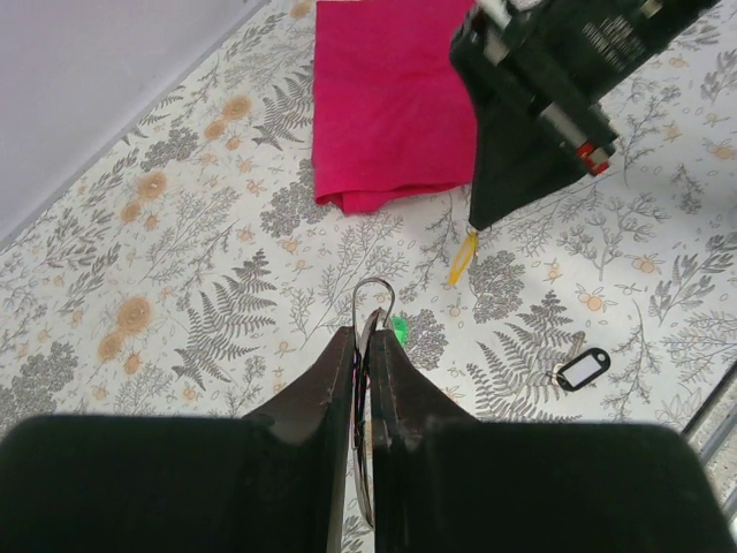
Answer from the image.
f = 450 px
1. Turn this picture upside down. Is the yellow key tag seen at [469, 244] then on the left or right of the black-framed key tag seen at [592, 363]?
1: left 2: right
2
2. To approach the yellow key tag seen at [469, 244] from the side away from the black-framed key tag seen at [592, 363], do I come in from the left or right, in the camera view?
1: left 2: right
1
